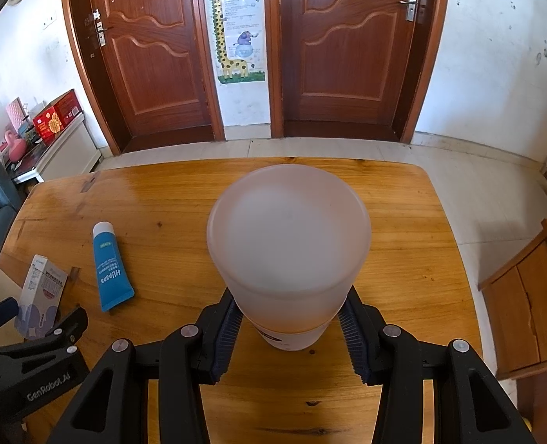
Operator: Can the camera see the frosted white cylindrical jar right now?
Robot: yes
